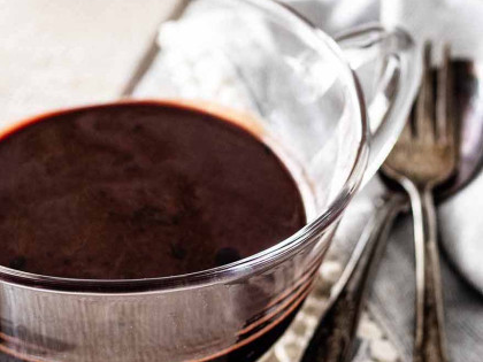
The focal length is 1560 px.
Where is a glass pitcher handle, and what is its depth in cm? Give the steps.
Position in the image: (384, 82)
Endpoints: (376, 171), (380, 24)
Span in pixels = √((380 − 376)² + (171 − 24)²) = 147 px
Real span ≈ 4.3 cm
Distance = focal length × real span / span in pixels = 1560 × 4.3 / 147 = 45.6 cm
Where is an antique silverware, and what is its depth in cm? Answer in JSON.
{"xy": [420, 182], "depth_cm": 49.8}
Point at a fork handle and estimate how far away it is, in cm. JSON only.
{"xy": [429, 353], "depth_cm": 44.9}
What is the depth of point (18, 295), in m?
0.383
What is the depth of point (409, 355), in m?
0.454
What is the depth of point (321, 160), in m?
0.466
